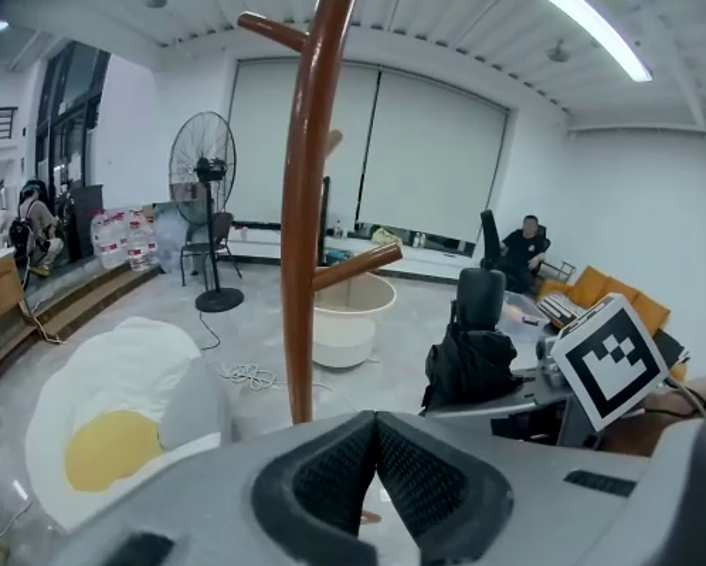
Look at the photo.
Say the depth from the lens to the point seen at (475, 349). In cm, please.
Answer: It's about 15.4 cm away.
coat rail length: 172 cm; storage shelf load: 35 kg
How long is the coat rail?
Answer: 172 cm
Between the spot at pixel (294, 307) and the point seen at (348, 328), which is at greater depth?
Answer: The point seen at (348, 328) sits farther back.
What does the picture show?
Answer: It shows a gripper's view of a white room with a brown branched pole, a black fan, a fried-egg-like cushion and a person sitting in the background.
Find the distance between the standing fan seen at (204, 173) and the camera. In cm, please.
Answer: It's 130.2 cm away.
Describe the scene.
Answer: A gripper points into a bright white room with a glossy brown pole with short branches standing in front of it. A black fan stands near large windows with pale blinds, and a cushion that looks like a fried egg lies on the left. On the right are a person in dark clothes, an orange seat and a cube with a black-and-white marker.
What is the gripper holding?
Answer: Nothing that can be seen.
